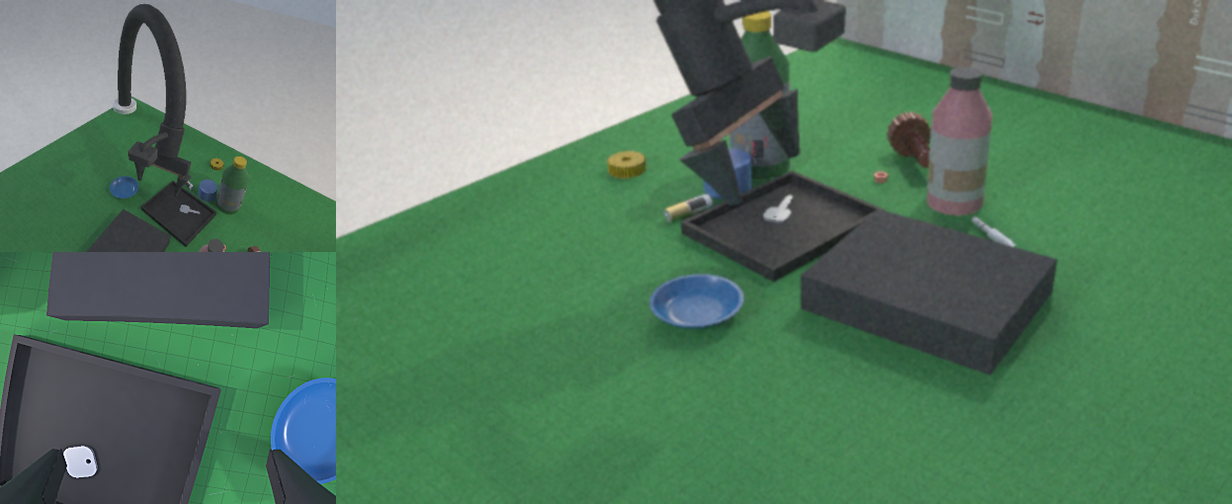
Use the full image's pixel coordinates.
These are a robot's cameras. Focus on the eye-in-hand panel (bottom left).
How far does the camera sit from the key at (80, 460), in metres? Approximately 0.225 metres.
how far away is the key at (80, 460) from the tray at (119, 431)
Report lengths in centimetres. Somewhere around 3.9 centimetres.
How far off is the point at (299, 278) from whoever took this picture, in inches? Estimated at 8.2 inches.
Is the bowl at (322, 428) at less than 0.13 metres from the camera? no
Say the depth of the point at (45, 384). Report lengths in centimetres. 22.5 centimetres or so.
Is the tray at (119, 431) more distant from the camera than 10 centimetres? yes
